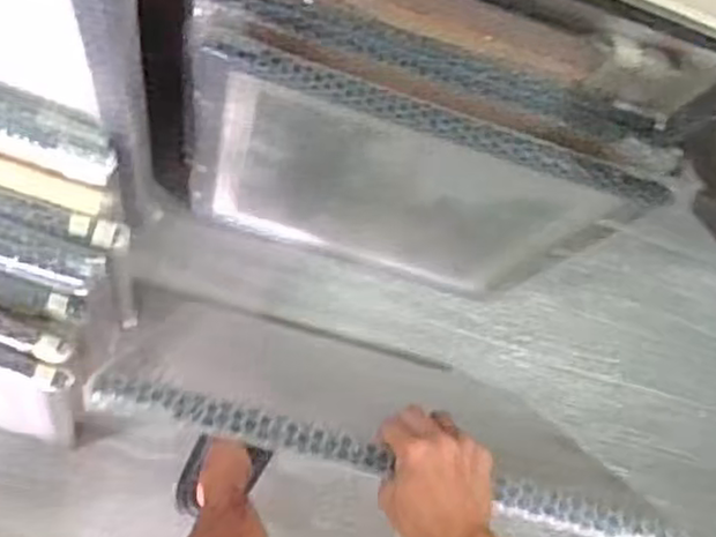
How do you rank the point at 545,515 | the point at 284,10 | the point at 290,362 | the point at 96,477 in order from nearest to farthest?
the point at 545,515 → the point at 284,10 → the point at 290,362 → the point at 96,477

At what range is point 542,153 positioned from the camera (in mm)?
755

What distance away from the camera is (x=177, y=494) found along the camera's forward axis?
48.01 inches

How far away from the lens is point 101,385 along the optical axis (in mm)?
604

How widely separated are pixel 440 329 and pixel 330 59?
622 mm

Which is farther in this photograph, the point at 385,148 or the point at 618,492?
the point at 385,148

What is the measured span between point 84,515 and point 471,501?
31.77 inches

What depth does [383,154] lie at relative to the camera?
82.5 cm

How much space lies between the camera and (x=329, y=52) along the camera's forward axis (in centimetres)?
72.8

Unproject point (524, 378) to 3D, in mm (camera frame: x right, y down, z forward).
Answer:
(265, 174, 1294)

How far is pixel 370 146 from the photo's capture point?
810 millimetres

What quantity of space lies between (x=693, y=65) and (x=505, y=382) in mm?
701

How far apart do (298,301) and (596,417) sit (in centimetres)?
50.4

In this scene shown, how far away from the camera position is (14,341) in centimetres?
83.7

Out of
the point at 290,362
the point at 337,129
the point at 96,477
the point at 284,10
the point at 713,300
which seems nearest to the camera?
the point at 284,10

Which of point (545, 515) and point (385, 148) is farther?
point (385, 148)

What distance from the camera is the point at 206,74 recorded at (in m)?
0.76

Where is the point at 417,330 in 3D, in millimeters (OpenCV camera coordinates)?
(92, 96, 1254)

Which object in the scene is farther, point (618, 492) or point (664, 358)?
point (664, 358)

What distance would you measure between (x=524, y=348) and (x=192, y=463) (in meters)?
0.54

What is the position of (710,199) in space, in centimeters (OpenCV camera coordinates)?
(56.5, -11.1, 128.5)

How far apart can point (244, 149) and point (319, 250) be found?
30.5 cm

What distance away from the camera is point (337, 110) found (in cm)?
75.0
